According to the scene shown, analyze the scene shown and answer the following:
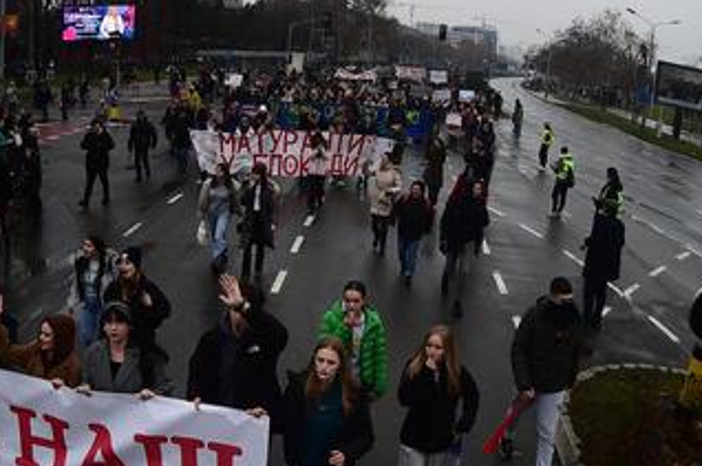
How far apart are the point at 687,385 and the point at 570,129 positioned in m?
57.2

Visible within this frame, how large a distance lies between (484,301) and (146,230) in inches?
289

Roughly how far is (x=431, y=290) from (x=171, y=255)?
15.9 feet

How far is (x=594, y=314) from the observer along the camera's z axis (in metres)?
12.7

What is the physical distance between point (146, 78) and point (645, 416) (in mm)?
73676

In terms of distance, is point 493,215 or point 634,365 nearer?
point 634,365

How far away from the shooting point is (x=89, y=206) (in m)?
19.4

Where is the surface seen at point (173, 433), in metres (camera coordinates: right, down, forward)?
(-1.23, 1.39, 5.65)

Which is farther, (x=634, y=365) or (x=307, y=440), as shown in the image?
(x=634, y=365)

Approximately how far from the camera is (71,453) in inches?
233

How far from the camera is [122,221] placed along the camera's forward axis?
705 inches

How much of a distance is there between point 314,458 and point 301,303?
7.19 meters

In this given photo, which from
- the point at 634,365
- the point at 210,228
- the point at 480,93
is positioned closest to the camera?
the point at 634,365

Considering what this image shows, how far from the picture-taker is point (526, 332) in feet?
24.0

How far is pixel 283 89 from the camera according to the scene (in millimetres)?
43964

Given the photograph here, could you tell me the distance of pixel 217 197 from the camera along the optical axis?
41.5ft

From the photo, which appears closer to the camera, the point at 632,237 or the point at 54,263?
the point at 54,263

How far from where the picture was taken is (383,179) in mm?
15491

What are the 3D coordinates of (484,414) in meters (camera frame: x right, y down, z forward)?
(1.52, 2.07, 9.46)

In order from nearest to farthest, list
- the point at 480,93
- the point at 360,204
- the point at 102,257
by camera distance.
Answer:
the point at 102,257 < the point at 360,204 < the point at 480,93

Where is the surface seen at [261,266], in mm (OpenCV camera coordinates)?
(-1466, 559, 13626)

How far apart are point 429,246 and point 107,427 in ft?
36.6

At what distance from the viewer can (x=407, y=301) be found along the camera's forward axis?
43.5ft
